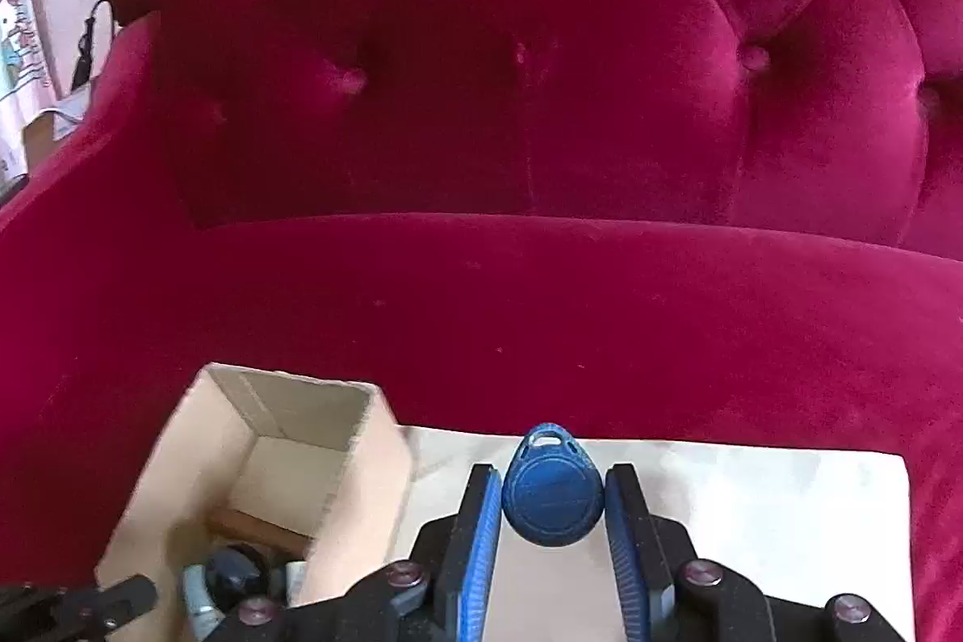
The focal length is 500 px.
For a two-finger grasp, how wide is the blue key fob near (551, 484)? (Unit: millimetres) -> About 26 millimetres across.
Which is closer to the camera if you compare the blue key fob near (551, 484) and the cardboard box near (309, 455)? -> The blue key fob is nearer the lens.
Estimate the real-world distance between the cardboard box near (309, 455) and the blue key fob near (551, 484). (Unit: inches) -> About 7.8 inches.
